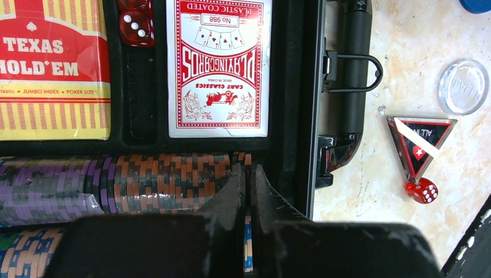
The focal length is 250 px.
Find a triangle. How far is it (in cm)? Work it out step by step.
Pixel: (432, 130)
Edge pixels: (419, 180), (421, 118)
Size in pixels = √((421 - 419)² + (180 - 118)²) = 62 px
Real size ≈ 5.7 cm
Depth = focal length × real size / size in pixels = 250 × 5.7 / 62 = 23.0 cm
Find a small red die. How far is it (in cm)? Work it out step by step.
Pixel: (135, 23)
Edge pixels: (120, 28), (153, 28)
Size in pixels = 153 - 120 = 33 px
Real size ≈ 1.9 cm
Depth = focal length × real size / size in pixels = 250 × 1.9 / 33 = 14.4 cm
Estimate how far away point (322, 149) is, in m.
0.166
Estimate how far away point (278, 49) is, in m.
0.161
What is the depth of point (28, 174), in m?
0.132
